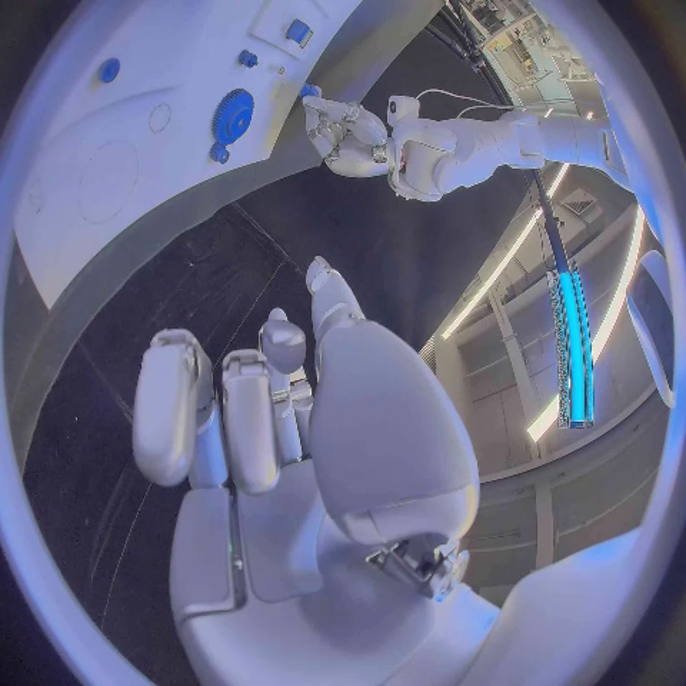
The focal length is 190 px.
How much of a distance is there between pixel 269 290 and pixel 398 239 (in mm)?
745

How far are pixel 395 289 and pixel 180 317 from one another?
1.17 metres

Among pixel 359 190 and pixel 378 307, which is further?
pixel 378 307

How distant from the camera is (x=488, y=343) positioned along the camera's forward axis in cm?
234.4

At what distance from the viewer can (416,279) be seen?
3.775ft

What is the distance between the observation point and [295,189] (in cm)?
85.6

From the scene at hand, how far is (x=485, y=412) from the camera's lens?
2181mm

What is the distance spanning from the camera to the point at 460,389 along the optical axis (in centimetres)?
234.1

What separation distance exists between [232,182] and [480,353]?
318.0 cm

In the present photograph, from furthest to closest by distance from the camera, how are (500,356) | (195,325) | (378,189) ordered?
(500,356), (378,189), (195,325)

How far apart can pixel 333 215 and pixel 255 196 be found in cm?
42.4

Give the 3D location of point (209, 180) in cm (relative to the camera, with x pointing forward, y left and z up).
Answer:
(20.8, 18.6, 19.0)

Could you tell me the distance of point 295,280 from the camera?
1.00m

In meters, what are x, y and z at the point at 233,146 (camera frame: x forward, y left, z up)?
(0.202, 0.149, 0.230)

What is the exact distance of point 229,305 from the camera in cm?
76.1

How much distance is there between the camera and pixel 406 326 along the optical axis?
134.2 cm

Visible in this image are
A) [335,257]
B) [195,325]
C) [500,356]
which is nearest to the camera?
[195,325]

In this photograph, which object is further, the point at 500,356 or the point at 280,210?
the point at 500,356

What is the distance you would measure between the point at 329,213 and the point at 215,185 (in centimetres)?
80.2

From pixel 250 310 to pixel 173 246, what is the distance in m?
0.42

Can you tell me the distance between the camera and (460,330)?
2813mm

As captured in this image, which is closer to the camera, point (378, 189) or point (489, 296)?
point (378, 189)

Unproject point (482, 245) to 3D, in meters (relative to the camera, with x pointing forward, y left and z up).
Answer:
(1.015, -0.985, 0.525)
